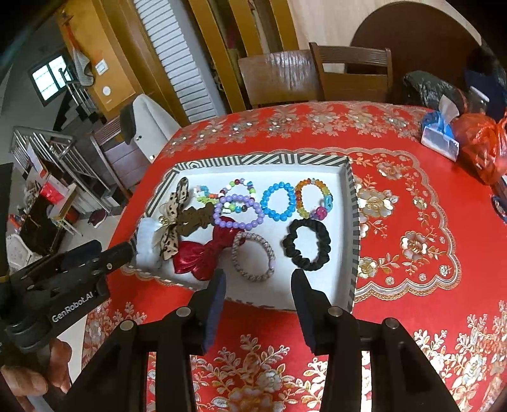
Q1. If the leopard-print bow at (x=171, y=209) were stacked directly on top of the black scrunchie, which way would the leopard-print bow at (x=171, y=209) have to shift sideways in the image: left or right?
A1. right

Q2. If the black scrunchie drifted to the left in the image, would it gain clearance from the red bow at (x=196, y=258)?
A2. no

